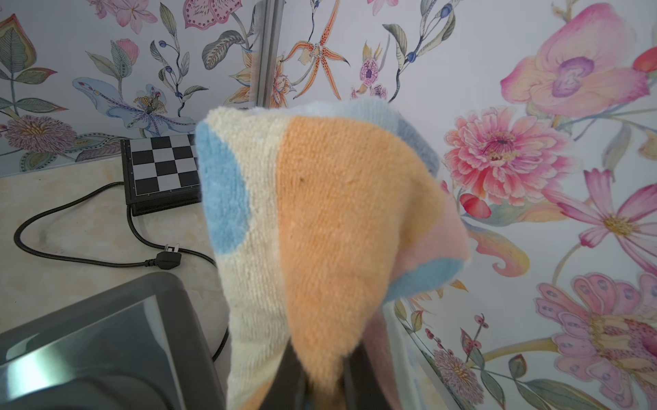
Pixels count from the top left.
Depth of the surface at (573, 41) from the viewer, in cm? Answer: 20.5 centimetres
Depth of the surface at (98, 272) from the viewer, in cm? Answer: 36.6 centimetres
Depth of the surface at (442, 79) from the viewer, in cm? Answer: 29.3 centimetres
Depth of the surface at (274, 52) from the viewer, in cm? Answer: 54.0 centimetres
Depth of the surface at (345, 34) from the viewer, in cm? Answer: 38.4 centimetres
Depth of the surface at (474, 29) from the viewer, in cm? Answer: 25.4 centimetres
